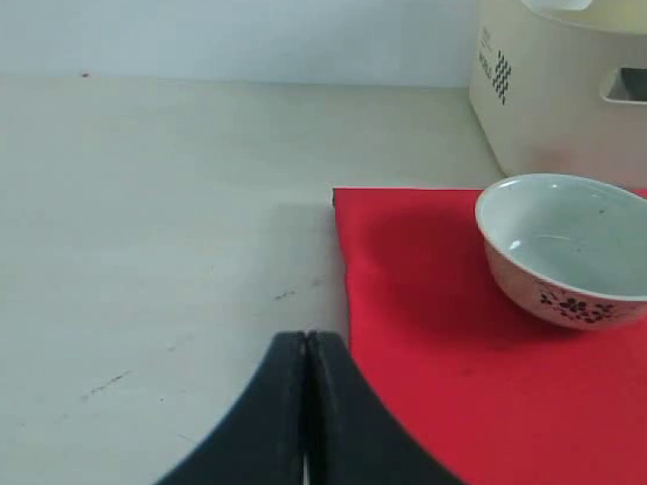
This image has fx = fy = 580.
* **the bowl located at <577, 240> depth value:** 400 millimetres
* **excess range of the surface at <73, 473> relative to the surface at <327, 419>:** 197 millimetres
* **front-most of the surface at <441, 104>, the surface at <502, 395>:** The surface at <502, 395>
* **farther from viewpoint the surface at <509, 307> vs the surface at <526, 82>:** The surface at <526, 82>
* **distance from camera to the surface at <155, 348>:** 344 millimetres
